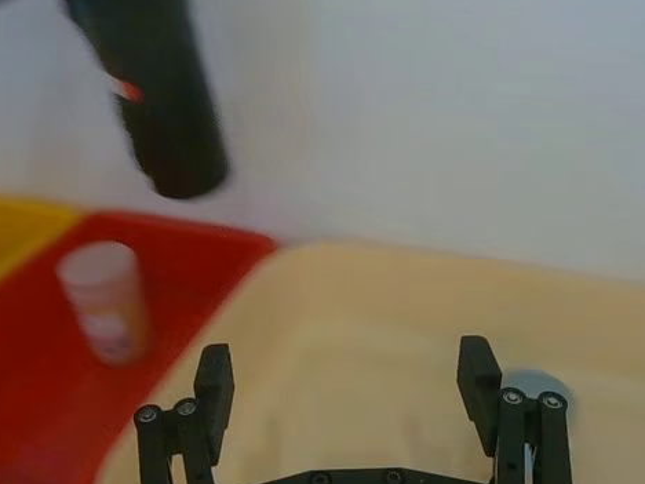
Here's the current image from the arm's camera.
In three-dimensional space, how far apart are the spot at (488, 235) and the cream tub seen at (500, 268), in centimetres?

about 2.4 cm

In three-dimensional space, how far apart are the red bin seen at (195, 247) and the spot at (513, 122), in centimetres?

about 26.0 cm

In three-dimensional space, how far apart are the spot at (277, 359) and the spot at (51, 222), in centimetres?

about 24.5 cm

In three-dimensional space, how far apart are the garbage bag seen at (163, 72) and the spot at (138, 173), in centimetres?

about 23.0 cm

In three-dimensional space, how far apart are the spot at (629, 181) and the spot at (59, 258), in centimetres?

about 40.9 cm

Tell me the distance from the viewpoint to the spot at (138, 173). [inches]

about 17.8 in

